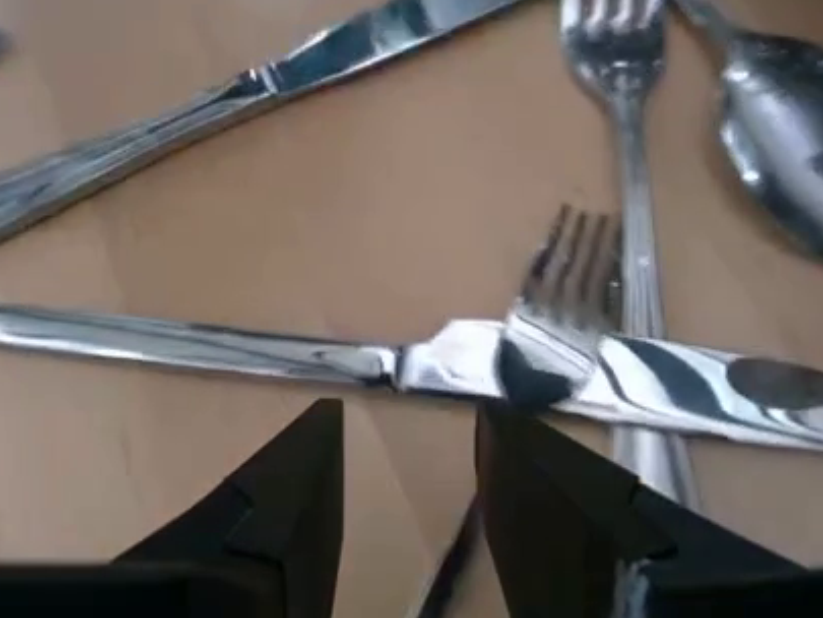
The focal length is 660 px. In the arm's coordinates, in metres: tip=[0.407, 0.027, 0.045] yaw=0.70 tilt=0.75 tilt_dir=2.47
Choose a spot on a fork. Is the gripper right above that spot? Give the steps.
Fork: pixel (612, 33)
Spot straight below the gripper: (434, 468)
Gap right in the image ≈ 0.053 m
Gap up in the image ≈ 0.113 m
Image right, in the arm's axes = (cos(yaw), sin(yaw)) = (cos(0.70), sin(0.70)) = (0.765, 0.644)
Image up, in the arm's axes = (-sin(yaw), cos(yaw)) = (-0.644, 0.765)
Move = gap right * image right + gap up * image up = 0.053 * (0.765, 0.644) + 0.113 * (-0.644, 0.765) = (-0.032, 0.121) m
New position = tip + move = (0.407, 0.027) + (-0.032, 0.121) = (0.375, 0.148) m
Length of the move = sqrt((-0.032)^2 + 0.121^2) = 0.125 m
Lined up (within 0.02 m)? 0.125 >= 0.02, so no
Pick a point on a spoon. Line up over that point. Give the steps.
Spoon: pixel (811, 141)
Spot straight below the gripper: (434, 468)
Gap right in the image ≈ 0.093 m
Gap up in the image ≈ 0.073 m
Image right, in the arm's axes = (cos(yaw), sin(yaw)) = (cos(0.70), sin(0.70)) = (0.765, 0.644)
Image up, in the arm's axes = (-sin(yaw), cos(yaw)) = (-0.644, 0.765)
Move = gap right * image right + gap up * image up = 0.093 * (0.765, 0.644) + 0.073 * (-0.644, 0.765) = (0.024, 0.116) m
New position = tip + move = (0.407, 0.027) + (0.024, 0.116) = (0.431, 0.143) m
Length of the move = sqrt(0.024^2 + 0.116^2) = 0.118 m
Lined up before the move (within 0.02 m)? 0.118 >= 0.02, so no
